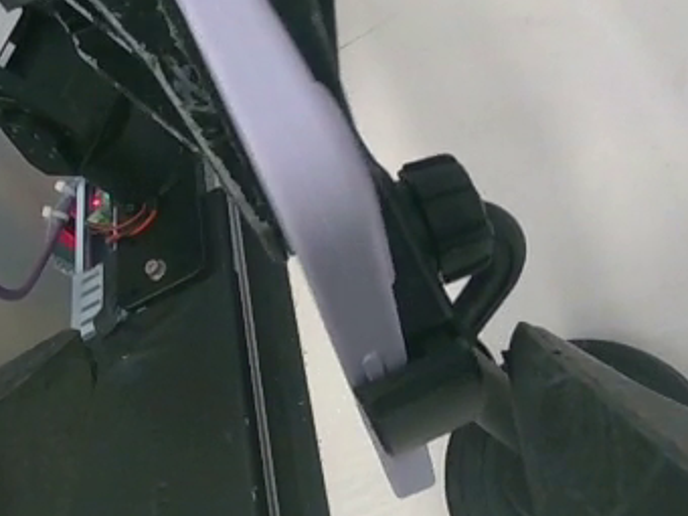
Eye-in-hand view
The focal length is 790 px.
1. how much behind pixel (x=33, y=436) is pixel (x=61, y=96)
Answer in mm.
Approx. 314mm.
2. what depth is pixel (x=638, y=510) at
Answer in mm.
Approx. 94mm.
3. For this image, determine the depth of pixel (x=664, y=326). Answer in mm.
Approx. 334mm.
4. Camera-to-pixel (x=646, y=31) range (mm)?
Approx. 405mm.
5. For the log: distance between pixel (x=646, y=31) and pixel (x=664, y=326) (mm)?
Approx. 162mm.
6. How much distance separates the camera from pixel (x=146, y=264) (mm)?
Approx. 494mm.
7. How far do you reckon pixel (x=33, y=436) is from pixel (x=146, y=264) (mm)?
Approx. 388mm.
